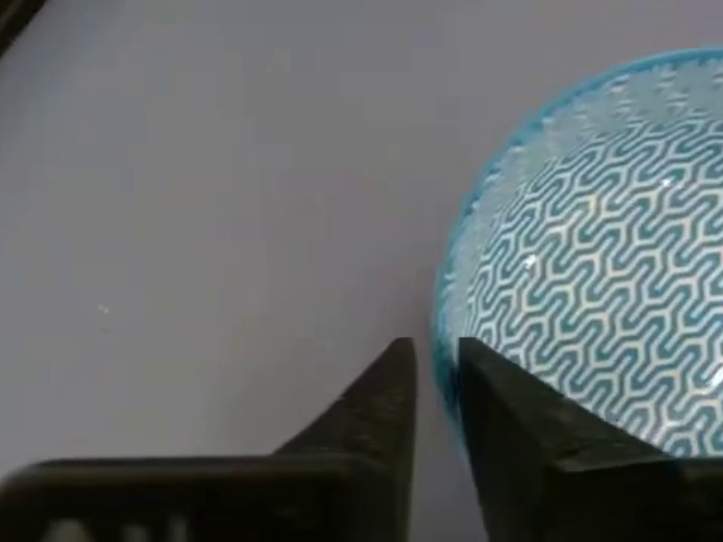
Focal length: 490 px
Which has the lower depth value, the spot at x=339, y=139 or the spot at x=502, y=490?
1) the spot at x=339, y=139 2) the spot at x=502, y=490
2
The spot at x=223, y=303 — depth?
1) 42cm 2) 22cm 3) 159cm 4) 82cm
2
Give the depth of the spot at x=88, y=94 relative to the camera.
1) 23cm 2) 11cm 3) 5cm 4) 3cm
1
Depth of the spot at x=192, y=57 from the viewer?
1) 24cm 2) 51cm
1
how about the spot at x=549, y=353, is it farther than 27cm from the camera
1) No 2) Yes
1
